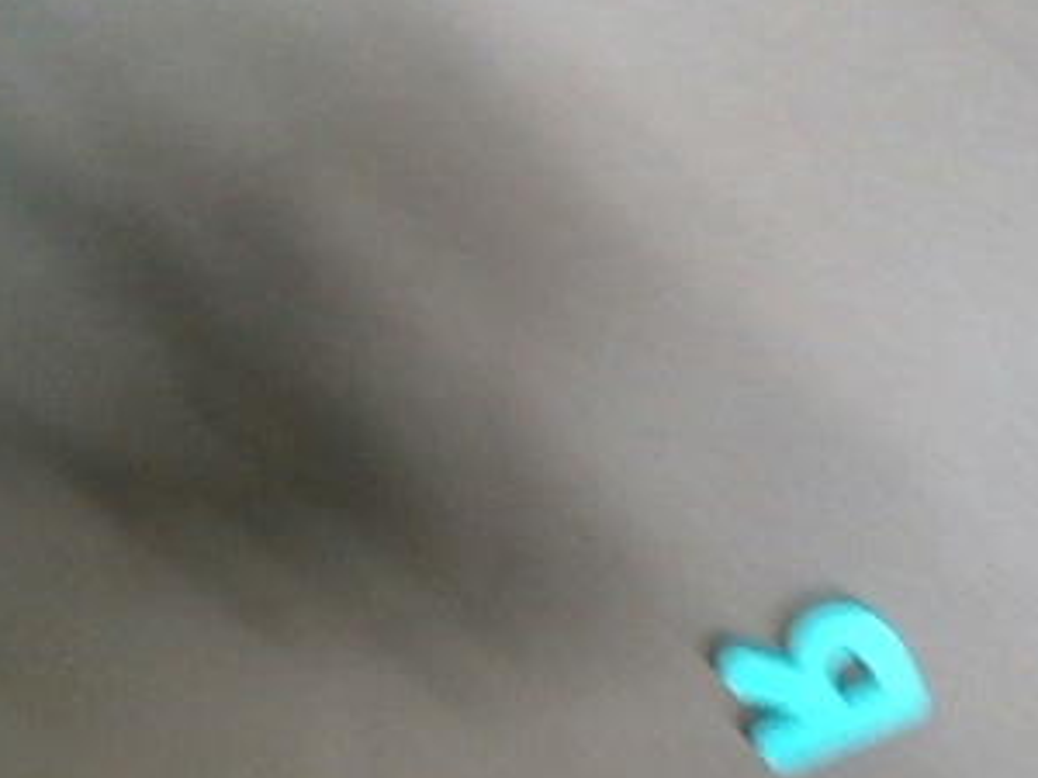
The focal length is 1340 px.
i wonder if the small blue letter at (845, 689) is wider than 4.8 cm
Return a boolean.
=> False
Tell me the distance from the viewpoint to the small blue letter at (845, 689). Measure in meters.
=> Approximately 0.264 m
